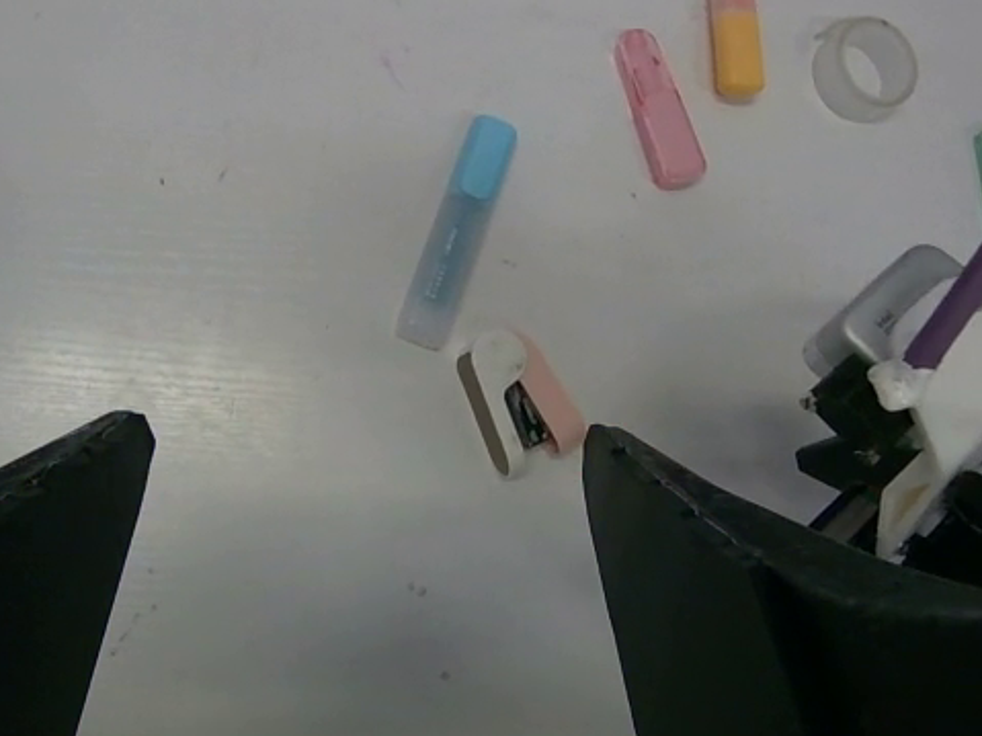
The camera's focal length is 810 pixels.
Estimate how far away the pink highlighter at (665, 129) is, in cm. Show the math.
Actual size ~ 8.9 cm
Edge pixels: (632, 29), (685, 188)
Apparent size = sqrt((685 - 632)**2 + (188 - 29)**2) = 168 px
Depth = focal length * actual size / apparent size = 810 * 8.9 / 168 = 42.9 cm
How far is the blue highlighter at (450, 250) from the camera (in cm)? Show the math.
Actual size ~ 11.4 cm
Edge pixels: (417, 342), (499, 121)
Apparent size = sqrt((499 - 417)**2 + (342 - 121)**2) = 236 px
Depth = focal length * actual size / apparent size = 810 * 11.4 / 236 = 39.1 cm
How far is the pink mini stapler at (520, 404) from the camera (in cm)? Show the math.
Actual size ~ 5.5 cm
Edge pixels: (488, 332), (539, 444)
Apparent size = sqrt((539 - 488)**2 + (444 - 332)**2) = 123 px
Depth = focal length * actual size / apparent size = 810 * 5.5 / 123 = 36.2 cm
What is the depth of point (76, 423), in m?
0.351
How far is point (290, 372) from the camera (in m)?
0.369
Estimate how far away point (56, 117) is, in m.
0.369
